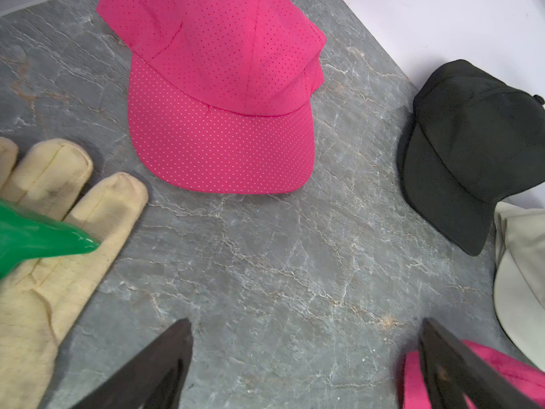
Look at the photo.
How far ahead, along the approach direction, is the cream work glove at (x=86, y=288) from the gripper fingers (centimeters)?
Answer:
4.6 cm.
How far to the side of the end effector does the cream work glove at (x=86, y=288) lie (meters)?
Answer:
0.137 m left.
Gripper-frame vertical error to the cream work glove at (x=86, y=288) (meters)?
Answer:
0.025 m down.
